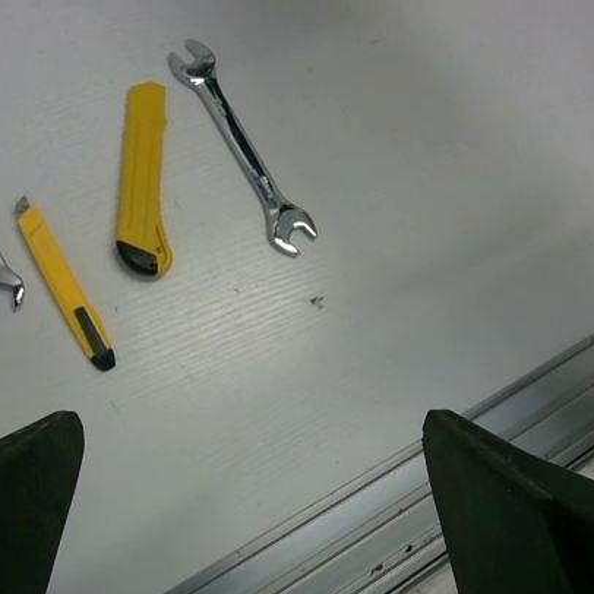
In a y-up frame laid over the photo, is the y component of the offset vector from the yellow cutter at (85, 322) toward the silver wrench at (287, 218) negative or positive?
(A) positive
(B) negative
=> A
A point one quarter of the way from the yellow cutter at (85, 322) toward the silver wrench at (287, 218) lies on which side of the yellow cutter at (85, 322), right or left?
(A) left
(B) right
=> B
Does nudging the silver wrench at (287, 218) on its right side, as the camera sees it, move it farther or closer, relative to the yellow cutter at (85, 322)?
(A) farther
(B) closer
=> B
